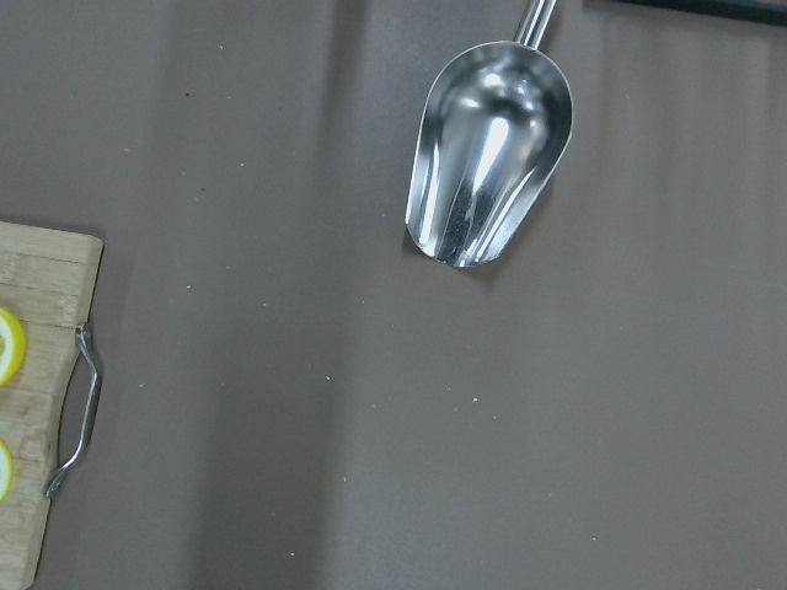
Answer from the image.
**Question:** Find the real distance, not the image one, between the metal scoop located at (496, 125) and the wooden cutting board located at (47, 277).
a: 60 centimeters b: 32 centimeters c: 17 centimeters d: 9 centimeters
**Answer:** b: 32 centimeters

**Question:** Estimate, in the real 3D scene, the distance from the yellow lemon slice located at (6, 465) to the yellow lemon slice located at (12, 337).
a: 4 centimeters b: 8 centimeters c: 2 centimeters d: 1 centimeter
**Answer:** b: 8 centimeters

